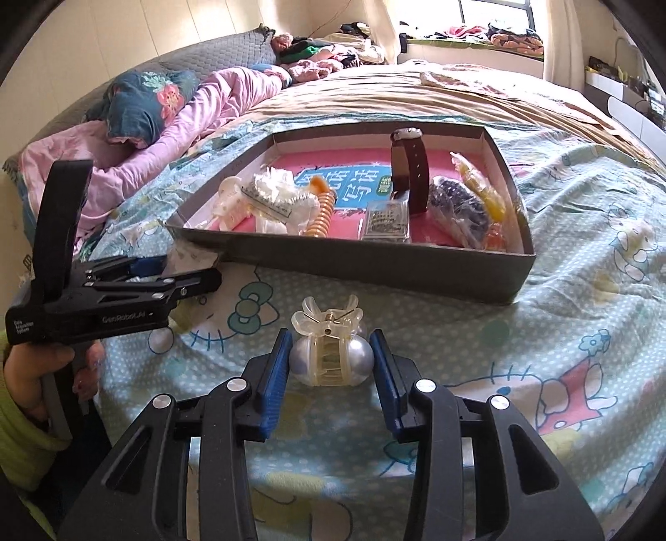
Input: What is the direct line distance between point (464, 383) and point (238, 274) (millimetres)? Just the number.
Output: 173
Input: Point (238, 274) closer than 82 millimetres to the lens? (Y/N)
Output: N
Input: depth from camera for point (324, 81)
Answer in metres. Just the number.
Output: 1.024
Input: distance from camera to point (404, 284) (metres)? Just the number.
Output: 0.148
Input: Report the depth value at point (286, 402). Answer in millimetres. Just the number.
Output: 113
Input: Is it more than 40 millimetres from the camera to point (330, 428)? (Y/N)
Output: Y
